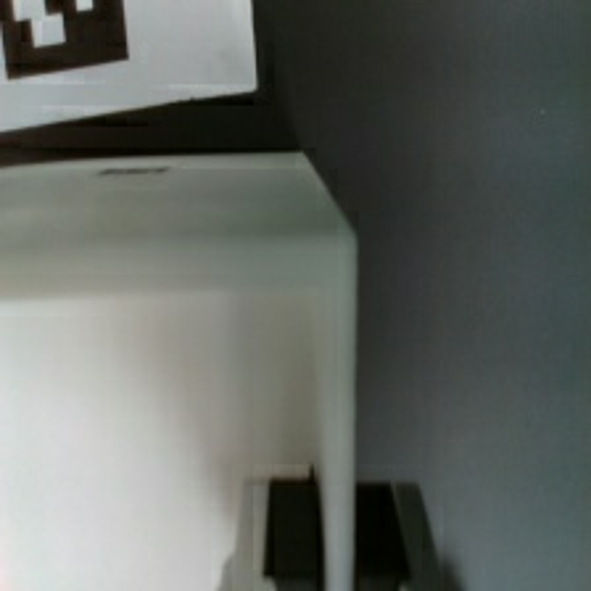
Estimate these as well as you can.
1. If I'm looking through this camera, how far away is pixel column 186, row 133?
6.8 inches
2. How far away does pixel column 3, row 93 sit from the point where this was shot?
6.5 inches
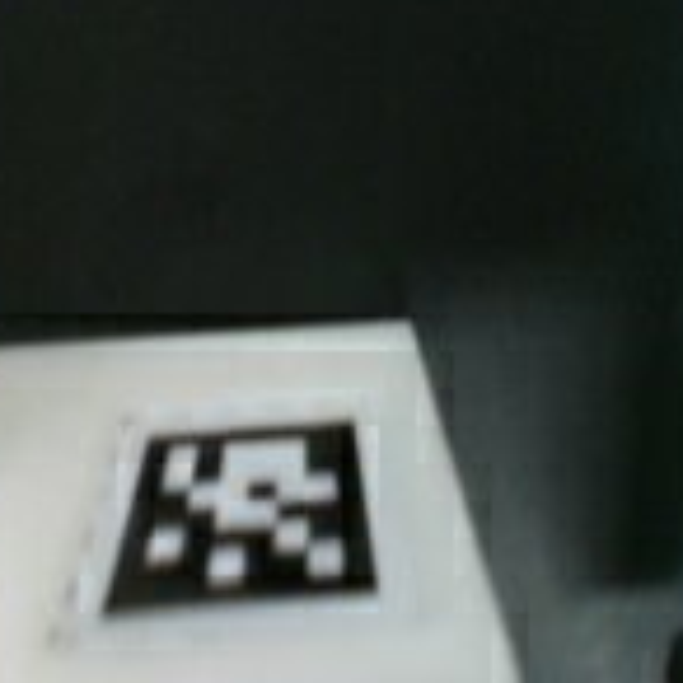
3. If I'm looking through this camera, how far away is pixel column 44, row 292?
3.3 inches
4. How far away does pixel column 418, row 264 sit from the point where this was shot?
3.4 inches
